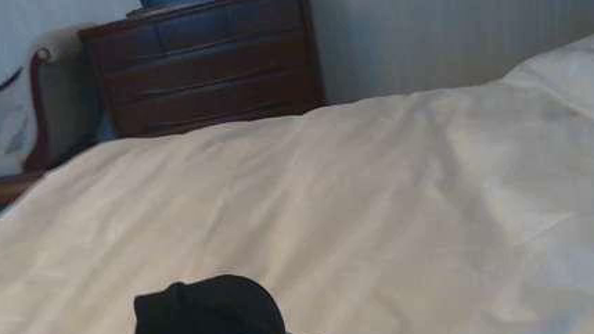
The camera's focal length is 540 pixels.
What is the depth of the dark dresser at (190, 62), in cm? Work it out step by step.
Physical span ≈ 111.2 cm
Edge pixels: (97, 78), (313, 42)
Span in the image = sqrt((313 - 97)^2 + (78 - 42)^2) = 219 px
Depth = focal length * physical span / span in the image = 540 * 111.2 / 219 = 274.2 cm
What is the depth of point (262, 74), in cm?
268.4
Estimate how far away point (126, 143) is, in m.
1.33
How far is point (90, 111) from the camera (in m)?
3.08
